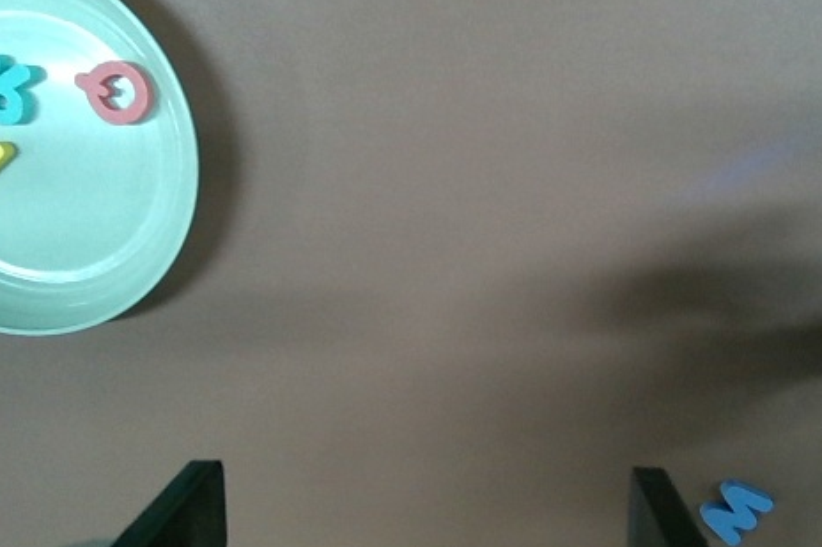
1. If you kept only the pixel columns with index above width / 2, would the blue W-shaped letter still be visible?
Yes
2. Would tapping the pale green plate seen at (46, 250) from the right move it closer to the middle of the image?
No
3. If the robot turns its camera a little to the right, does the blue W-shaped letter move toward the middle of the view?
Yes
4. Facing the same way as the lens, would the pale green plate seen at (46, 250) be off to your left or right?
Left
